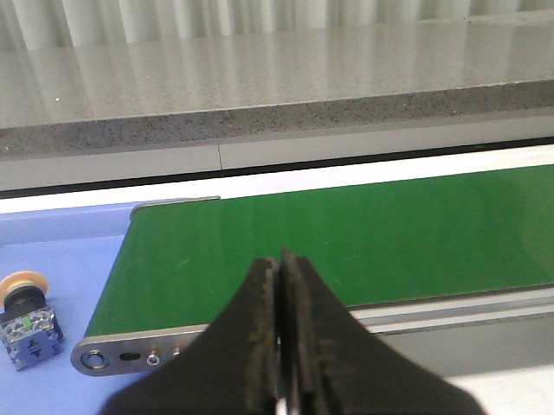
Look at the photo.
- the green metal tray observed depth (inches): 12
